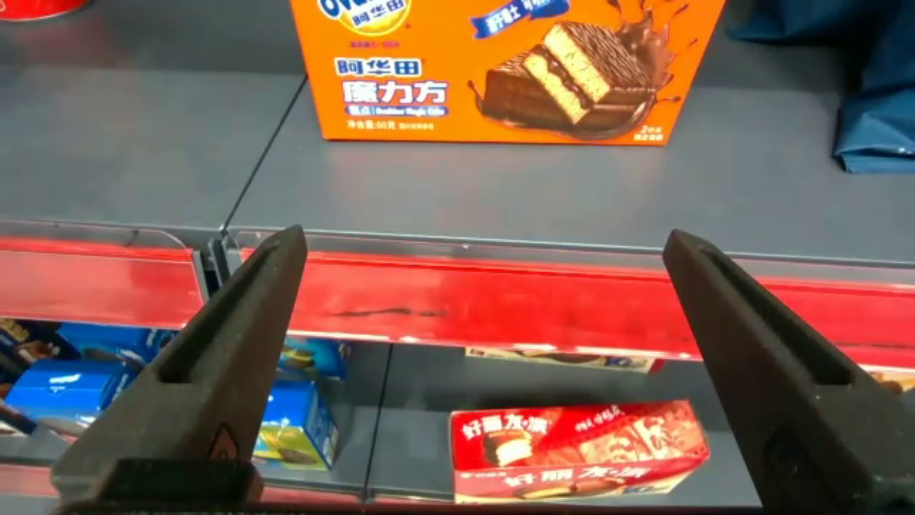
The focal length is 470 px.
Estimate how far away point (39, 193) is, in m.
0.218
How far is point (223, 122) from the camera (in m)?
0.250
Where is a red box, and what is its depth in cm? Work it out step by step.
Pixel: (581, 447)
Opposite edges: (451, 458), (708, 444)
Size in pixels = sqrt((708 - 451)**2 + (458 - 444)**2) = 257 px
Real size ~ 24.1 cm
Depth = focal length * real size / size in pixels = 470 * 24.1 / 257 = 44.1 cm
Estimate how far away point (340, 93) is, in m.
0.219
